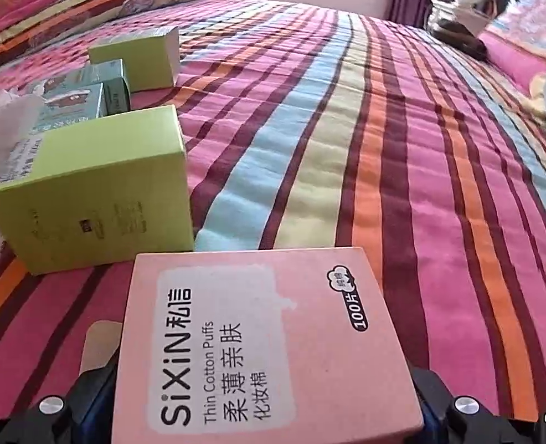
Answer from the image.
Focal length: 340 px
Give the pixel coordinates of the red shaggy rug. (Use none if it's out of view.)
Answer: none
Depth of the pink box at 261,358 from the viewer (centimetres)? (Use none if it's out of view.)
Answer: About 7.7 cm.
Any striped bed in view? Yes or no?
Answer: yes
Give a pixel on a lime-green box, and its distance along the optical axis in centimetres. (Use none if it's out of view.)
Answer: 94,197, 11.7 cm
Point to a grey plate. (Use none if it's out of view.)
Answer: none
